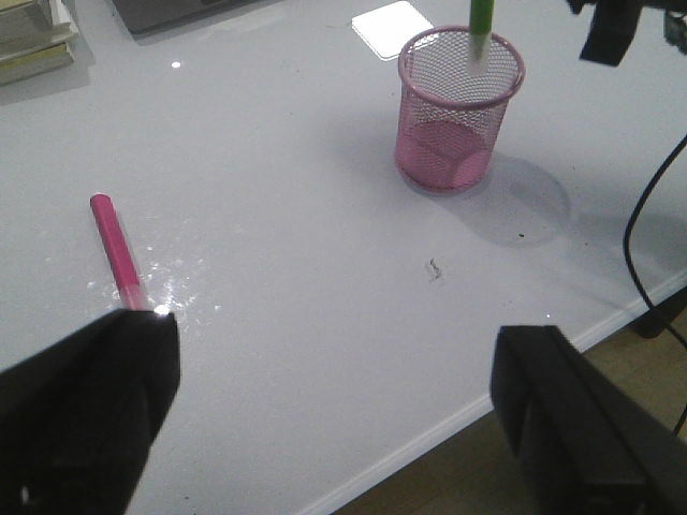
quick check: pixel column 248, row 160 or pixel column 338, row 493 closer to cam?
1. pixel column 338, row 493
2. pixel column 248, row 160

1. pixel column 338, row 493

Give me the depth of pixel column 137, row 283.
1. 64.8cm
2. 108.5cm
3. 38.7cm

3. 38.7cm

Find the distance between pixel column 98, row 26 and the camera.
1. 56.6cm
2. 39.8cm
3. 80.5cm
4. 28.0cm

1. 56.6cm

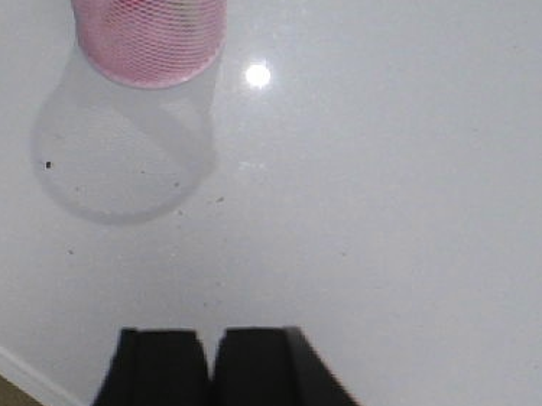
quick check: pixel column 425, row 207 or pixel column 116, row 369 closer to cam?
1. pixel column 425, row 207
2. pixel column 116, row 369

2. pixel column 116, row 369

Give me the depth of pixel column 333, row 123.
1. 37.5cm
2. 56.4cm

1. 37.5cm

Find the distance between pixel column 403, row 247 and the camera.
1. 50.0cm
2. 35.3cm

2. 35.3cm

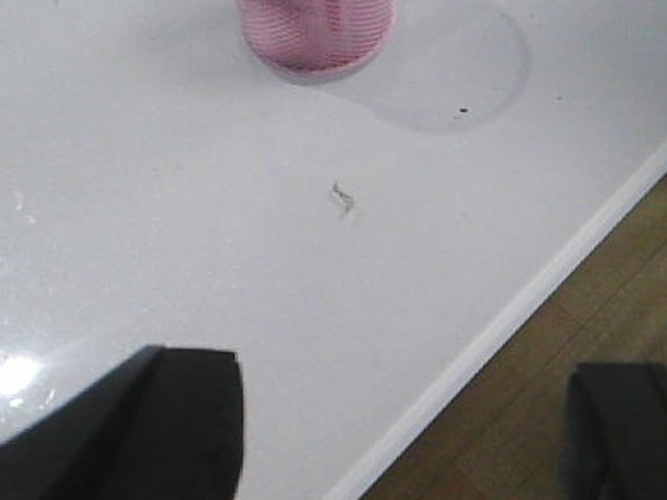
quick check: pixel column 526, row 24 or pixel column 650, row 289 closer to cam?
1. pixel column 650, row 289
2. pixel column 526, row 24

2. pixel column 526, row 24

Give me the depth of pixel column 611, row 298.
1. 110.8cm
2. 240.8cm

1. 110.8cm

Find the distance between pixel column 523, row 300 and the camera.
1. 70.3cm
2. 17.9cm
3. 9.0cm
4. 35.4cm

4. 35.4cm

